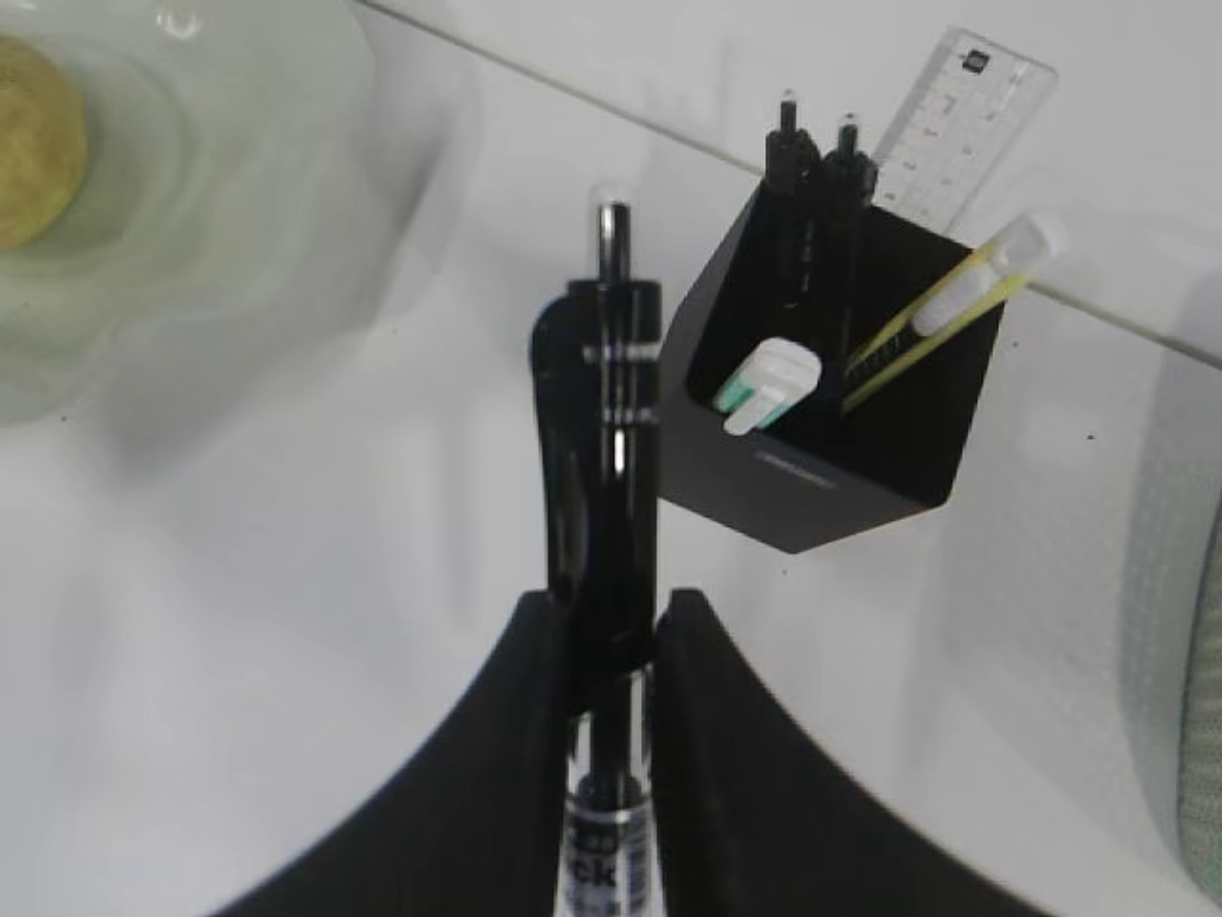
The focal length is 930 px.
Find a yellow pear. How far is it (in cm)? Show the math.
Location: (35, 170)
Opposite edges: (44, 56), (44, 232)
Apparent size = 232 - 56 = 176 px
Real size ≈ 5.4 cm
Distance = focal length · real size / apparent size = 930 · 5.4 / 176 = 28.5 cm
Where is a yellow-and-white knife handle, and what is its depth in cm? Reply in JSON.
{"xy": [949, 304], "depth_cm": 25.6}
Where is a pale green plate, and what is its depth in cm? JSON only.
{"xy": [231, 172], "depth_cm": 33.2}
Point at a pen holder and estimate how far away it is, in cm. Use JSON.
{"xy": [821, 409], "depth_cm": 24.3}
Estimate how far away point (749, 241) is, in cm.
25.2
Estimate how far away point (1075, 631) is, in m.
0.34
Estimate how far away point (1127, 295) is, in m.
0.38
